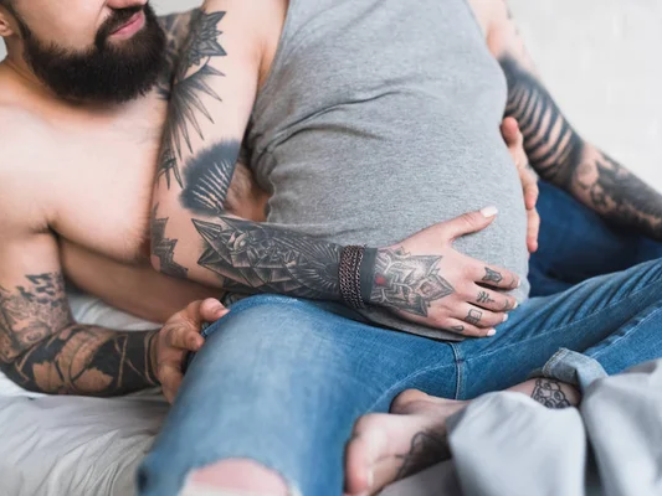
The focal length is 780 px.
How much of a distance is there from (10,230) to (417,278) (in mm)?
675

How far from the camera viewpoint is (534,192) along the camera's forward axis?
1.38 meters

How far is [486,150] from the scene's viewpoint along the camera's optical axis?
1.24 m

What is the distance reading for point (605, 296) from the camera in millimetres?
1137

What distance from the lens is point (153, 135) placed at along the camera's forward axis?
138 cm

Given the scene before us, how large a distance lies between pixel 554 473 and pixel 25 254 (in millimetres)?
948

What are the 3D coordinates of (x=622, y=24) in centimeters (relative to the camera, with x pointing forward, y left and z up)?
(232, -87, 67)

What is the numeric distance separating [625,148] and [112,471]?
5.72 ft

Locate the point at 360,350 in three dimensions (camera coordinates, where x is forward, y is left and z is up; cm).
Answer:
(99, -4, -13)

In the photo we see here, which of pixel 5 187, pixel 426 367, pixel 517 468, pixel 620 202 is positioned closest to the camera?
pixel 517 468

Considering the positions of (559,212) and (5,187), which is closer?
(5,187)

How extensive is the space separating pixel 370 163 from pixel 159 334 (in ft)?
1.36

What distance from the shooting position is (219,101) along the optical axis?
1.27m

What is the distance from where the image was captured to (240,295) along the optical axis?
1207 mm

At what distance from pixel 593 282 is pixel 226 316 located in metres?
0.58

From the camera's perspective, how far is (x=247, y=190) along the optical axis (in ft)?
4.67

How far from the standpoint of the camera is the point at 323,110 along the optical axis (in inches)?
50.8

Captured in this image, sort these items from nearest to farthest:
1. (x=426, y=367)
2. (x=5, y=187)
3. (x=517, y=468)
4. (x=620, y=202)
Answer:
(x=517, y=468) → (x=426, y=367) → (x=5, y=187) → (x=620, y=202)

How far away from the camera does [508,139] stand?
1.44m

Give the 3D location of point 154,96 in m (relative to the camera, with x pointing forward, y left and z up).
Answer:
(1.42, 0.32, 0.28)

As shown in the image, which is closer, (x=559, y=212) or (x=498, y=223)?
(x=498, y=223)

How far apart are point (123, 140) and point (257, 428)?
0.78m
